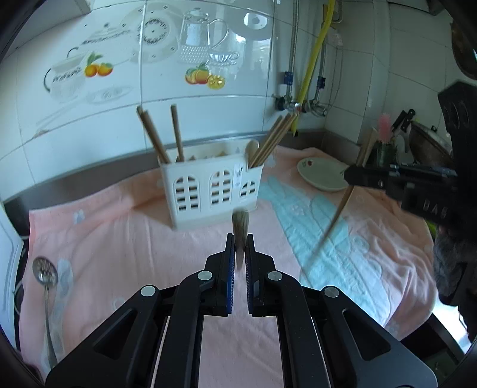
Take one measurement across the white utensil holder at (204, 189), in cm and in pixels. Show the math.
True span ≈ 15.7 cm
Edges: (207, 143), (221, 221)
Apparent span = √((221 − 207)² + (221 − 143)²) = 79 px
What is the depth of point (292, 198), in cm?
45.8
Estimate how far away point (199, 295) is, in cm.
6.7
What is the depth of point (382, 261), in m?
0.286
